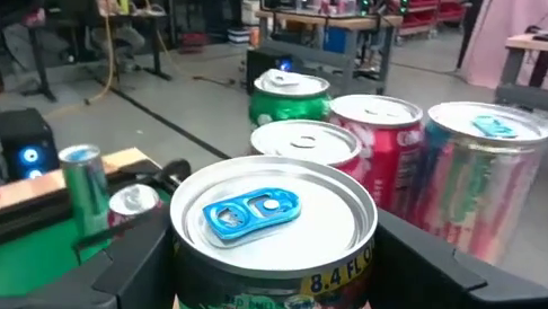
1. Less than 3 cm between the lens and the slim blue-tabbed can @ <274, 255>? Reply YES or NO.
NO
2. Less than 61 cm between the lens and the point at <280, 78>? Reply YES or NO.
YES
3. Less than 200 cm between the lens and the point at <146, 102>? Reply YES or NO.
NO
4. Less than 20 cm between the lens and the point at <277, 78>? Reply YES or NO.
NO
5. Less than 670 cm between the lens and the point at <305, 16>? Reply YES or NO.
YES
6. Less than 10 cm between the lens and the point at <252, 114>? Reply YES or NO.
NO
